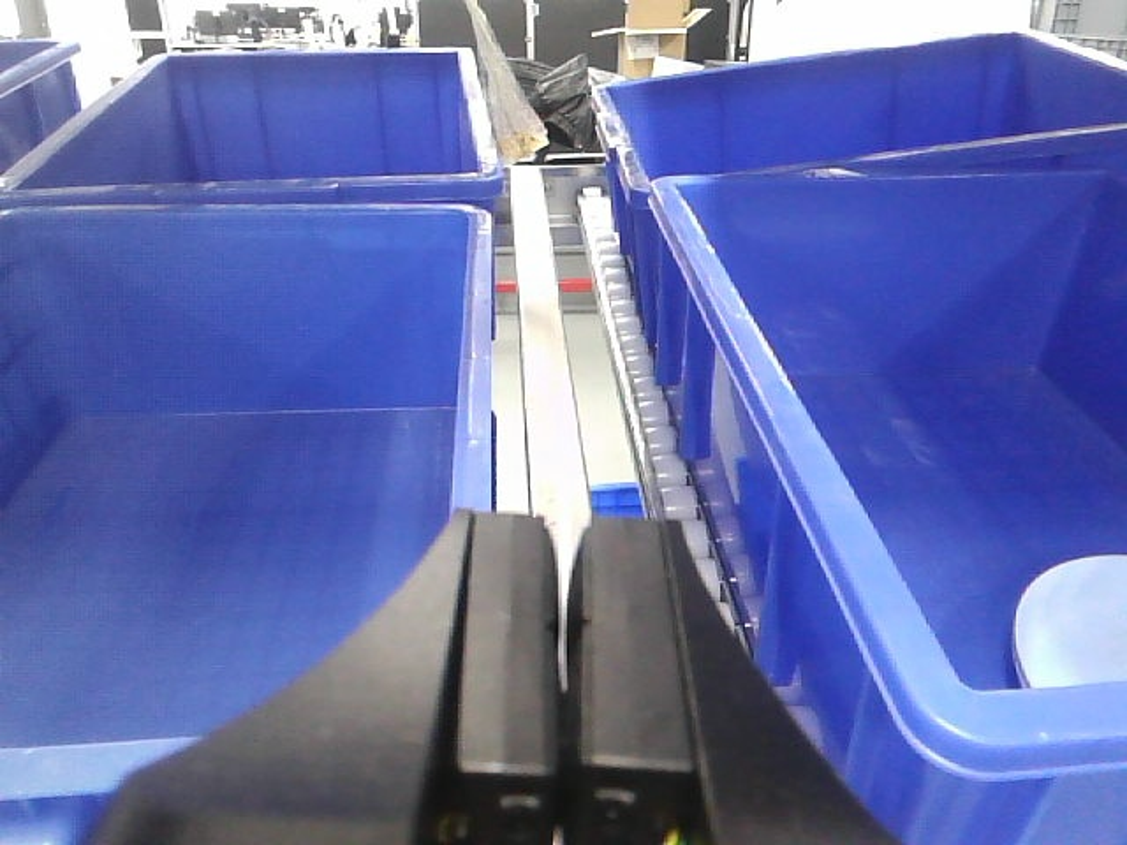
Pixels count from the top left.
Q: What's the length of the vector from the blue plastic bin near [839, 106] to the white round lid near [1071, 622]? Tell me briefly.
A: I'd say 62.2 centimetres.
